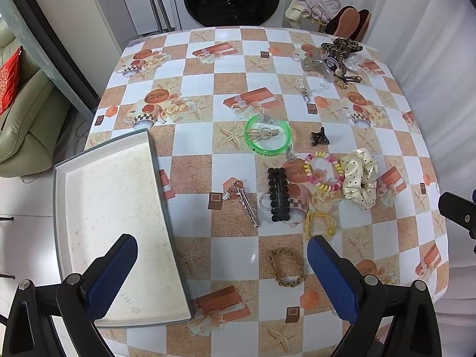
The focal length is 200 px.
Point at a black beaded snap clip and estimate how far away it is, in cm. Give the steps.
Pixel: (278, 194)
Edge pixels: (276, 167), (280, 221)
Span in pixels = √((280 − 276)² + (221 − 167)²) = 54 px
Real span ≈ 8.1 cm
Depth = focal length × real span ÷ span in pixels = 200 × 8.1 ÷ 54 = 30.0 cm
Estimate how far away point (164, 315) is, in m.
0.238
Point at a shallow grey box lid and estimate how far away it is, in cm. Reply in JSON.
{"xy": [113, 216], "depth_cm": 29.1}
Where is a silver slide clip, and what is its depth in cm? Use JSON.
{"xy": [247, 203], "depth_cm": 28.7}
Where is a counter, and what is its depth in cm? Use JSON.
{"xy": [238, 61], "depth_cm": 39.9}
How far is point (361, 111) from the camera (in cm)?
34.3
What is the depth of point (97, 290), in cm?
6.0
